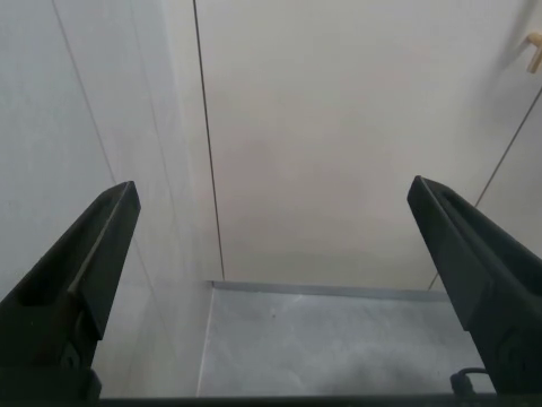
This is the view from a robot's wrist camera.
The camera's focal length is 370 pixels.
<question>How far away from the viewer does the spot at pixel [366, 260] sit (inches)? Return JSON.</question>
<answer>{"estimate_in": 24.6}</answer>
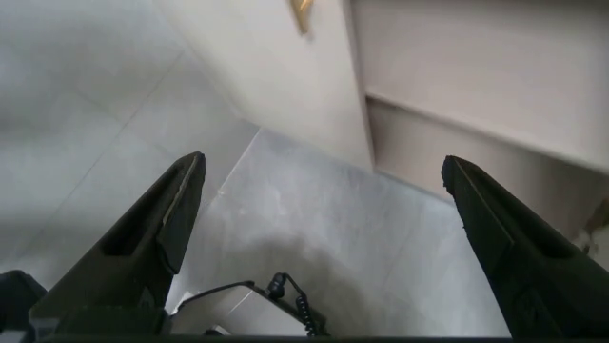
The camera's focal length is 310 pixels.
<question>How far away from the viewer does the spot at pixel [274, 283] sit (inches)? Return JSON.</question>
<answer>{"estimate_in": 26.5}</answer>
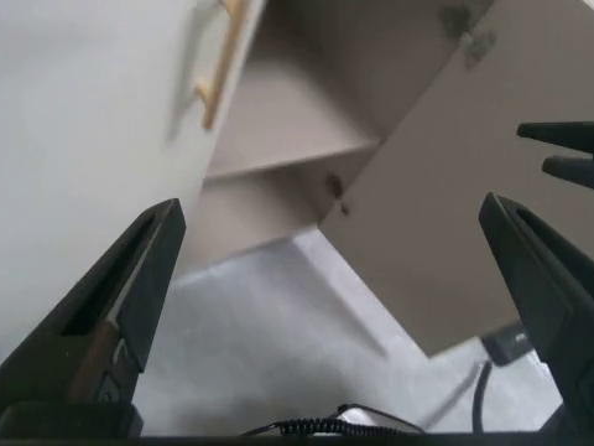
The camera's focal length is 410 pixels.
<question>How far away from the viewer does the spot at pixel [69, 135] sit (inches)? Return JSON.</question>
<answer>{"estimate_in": 14.6}</answer>
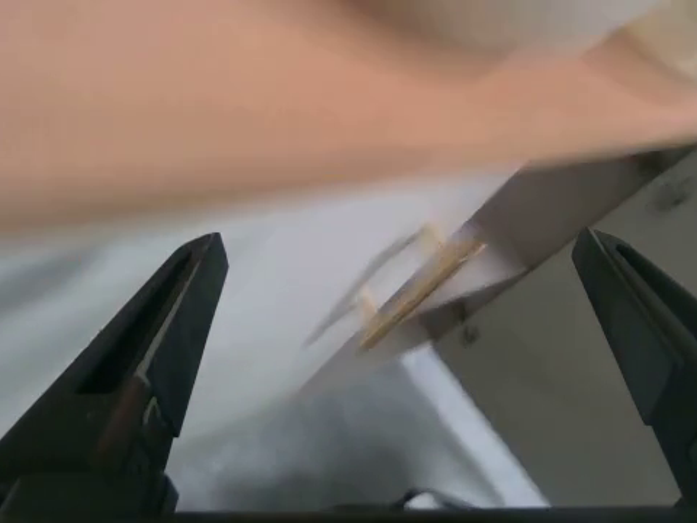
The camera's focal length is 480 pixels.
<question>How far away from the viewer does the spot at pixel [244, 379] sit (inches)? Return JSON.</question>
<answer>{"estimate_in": 23.3}</answer>
